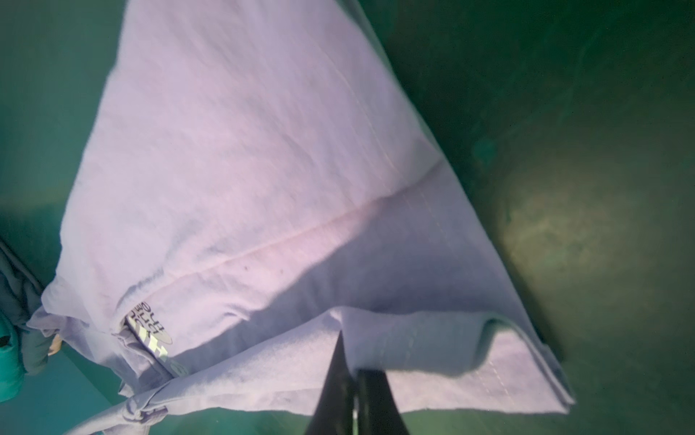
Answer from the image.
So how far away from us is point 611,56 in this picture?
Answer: 60 millimetres
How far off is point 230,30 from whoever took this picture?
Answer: 89 millimetres
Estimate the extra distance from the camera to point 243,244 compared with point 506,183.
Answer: 48 millimetres
